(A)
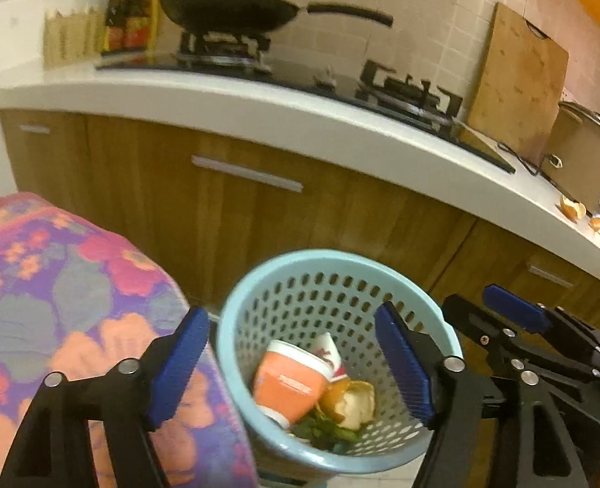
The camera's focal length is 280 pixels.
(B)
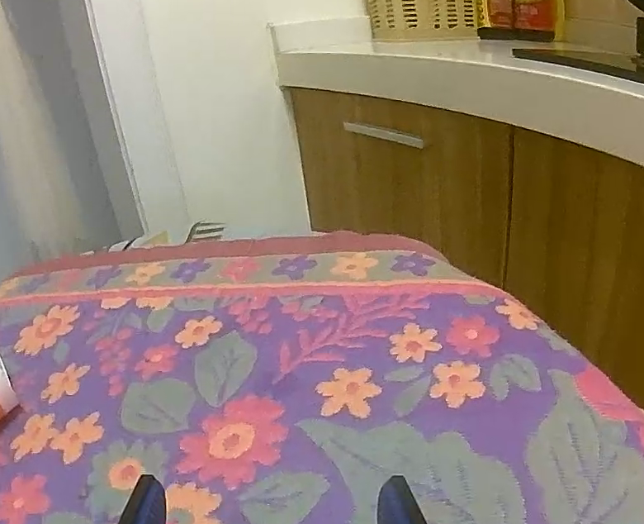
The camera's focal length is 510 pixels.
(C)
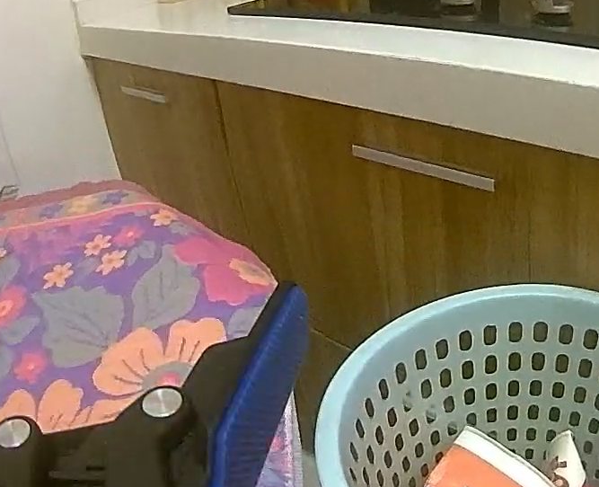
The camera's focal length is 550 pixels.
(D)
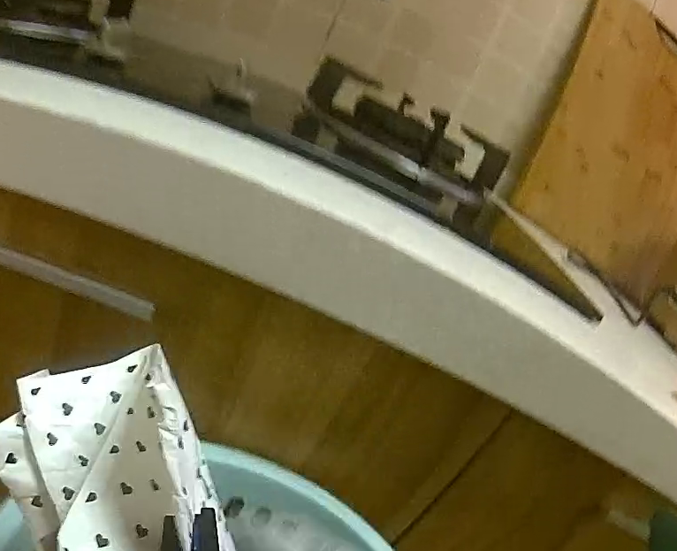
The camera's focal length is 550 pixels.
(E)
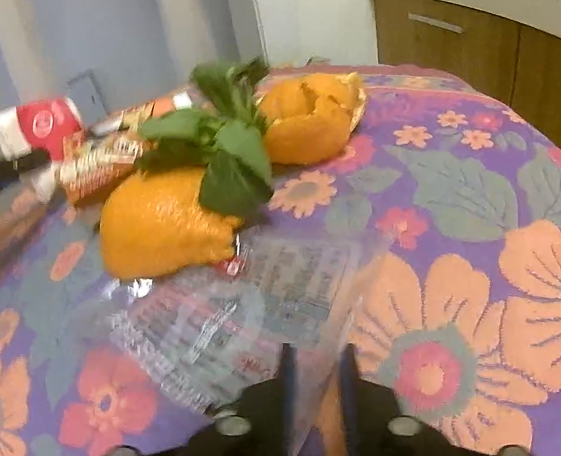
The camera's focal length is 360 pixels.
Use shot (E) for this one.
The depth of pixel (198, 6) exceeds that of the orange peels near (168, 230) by 691 millimeters.
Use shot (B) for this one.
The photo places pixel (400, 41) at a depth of 720 millimeters.
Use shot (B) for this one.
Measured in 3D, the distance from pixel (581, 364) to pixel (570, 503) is 84 millimeters.
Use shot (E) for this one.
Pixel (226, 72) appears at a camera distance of 188 millimeters.
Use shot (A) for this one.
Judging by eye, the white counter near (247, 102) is 273 millimeters from the camera.
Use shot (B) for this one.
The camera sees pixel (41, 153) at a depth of 870 millimeters.
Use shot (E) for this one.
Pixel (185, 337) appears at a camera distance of 169 millimeters.
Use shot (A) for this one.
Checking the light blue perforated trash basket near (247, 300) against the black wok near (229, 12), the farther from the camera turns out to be the black wok.
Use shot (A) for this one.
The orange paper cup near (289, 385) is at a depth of 350 millimeters.
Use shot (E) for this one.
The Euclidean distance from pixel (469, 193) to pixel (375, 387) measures 154 millimeters.
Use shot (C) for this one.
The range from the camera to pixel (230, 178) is 713 millimeters.
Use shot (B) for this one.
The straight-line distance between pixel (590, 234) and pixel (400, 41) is 461 millimeters.
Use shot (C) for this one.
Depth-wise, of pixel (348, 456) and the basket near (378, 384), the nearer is pixel (348, 456).
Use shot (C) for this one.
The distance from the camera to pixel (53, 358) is 341 millimeters.
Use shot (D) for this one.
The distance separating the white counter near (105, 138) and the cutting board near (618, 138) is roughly 815 millimeters.
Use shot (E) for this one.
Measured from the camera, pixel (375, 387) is 90 millimeters away.
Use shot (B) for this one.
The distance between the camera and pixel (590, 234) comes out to 392 millimeters.
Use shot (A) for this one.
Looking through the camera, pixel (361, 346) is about 433 millimeters away.
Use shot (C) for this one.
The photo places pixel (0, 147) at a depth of 836 millimeters.
